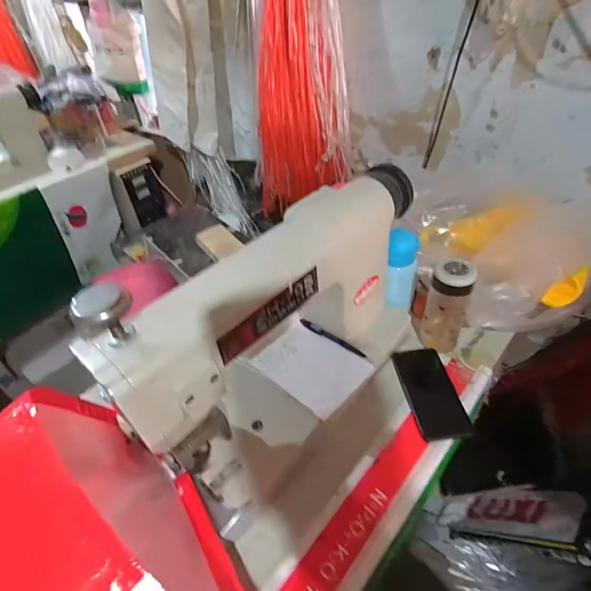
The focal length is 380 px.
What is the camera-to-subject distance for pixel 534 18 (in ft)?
2.362

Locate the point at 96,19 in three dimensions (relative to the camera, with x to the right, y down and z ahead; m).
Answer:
(-0.797, -1.107, 1.524)

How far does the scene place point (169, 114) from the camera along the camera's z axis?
148.1 centimetres

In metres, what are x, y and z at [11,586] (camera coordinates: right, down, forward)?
(-0.211, 0.216, 0.282)

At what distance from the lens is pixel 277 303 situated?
0.460 m

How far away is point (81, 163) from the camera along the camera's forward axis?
4.658 ft

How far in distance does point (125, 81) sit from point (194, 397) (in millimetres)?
1791

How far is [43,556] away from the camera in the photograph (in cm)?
29.1

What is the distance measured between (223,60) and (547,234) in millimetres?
1089

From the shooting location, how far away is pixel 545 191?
0.859 metres

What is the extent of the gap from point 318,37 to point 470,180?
0.497 meters

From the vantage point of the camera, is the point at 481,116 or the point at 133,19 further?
the point at 133,19

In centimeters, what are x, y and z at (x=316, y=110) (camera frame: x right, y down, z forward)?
(5.4, -47.6, 97.8)

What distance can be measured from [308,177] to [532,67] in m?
0.552

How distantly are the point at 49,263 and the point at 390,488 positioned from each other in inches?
59.92

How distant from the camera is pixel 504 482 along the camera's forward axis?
38.04 inches

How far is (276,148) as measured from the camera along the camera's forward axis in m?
1.046

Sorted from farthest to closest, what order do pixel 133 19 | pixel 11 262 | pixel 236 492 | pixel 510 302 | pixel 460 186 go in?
pixel 133 19, pixel 11 262, pixel 460 186, pixel 510 302, pixel 236 492

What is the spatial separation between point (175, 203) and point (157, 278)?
36.05 inches

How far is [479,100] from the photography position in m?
0.844

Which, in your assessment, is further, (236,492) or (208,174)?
(208,174)

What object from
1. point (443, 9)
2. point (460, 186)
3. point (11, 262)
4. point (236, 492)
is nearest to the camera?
point (236, 492)

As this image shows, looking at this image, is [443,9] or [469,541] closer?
[443,9]
